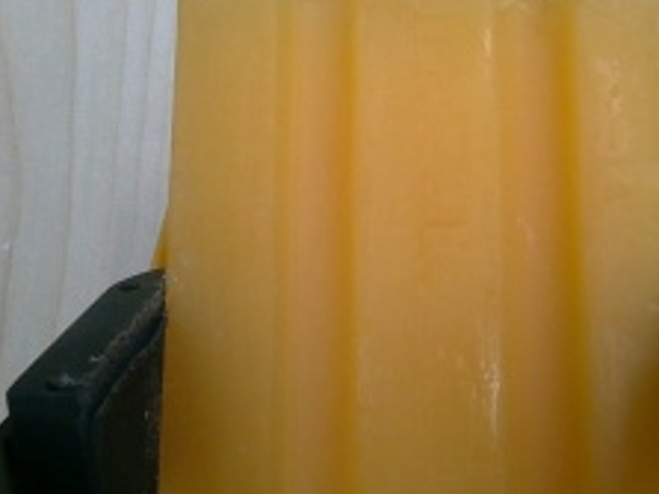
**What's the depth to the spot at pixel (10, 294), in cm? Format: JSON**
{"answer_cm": 17.7}

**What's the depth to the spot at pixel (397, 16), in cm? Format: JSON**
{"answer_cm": 8.5}

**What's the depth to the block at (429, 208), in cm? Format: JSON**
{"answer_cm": 8.1}

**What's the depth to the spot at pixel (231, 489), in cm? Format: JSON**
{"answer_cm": 7.8}

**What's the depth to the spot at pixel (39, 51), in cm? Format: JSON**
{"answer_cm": 18.7}

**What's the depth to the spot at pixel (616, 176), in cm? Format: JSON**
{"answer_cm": 8.1}

